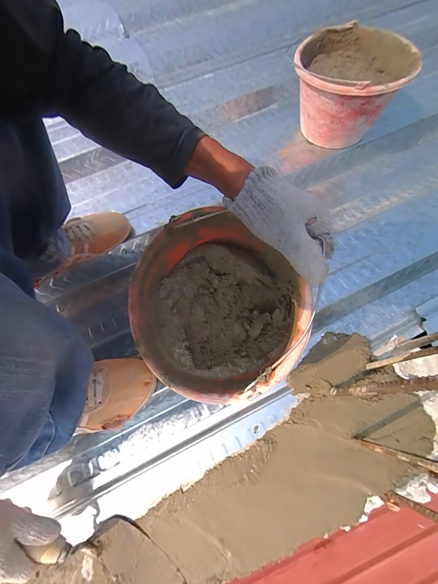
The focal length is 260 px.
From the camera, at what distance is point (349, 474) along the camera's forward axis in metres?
0.443

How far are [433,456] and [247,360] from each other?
0.403m

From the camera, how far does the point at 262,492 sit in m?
0.447

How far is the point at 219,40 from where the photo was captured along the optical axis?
0.919 meters

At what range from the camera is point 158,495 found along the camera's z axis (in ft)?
1.475

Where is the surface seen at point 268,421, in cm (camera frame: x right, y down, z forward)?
(9.1, 23.6, 47.9)

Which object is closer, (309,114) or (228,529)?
(228,529)

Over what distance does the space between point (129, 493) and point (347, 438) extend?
1.282 feet

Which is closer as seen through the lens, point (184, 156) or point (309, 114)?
point (184, 156)

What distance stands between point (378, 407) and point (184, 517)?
384 millimetres

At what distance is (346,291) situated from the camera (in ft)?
1.679

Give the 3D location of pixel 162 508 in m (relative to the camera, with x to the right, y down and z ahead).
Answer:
(-0.095, 0.365, 0.442)

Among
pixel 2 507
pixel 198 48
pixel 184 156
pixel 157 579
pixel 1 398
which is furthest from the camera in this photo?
pixel 198 48

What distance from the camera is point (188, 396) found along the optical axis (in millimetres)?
333

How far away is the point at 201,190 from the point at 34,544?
667 mm

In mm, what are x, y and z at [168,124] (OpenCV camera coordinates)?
(-55, -184, 287)

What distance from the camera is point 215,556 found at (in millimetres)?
417

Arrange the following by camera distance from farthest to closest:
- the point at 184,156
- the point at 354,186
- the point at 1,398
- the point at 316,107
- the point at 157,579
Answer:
the point at 354,186
the point at 316,107
the point at 157,579
the point at 184,156
the point at 1,398

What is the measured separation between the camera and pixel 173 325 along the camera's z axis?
0.390m

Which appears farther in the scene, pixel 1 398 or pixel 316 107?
pixel 316 107

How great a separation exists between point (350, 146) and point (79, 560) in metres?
0.973

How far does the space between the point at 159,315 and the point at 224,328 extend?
0.101 metres

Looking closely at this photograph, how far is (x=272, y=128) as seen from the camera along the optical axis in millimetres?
751
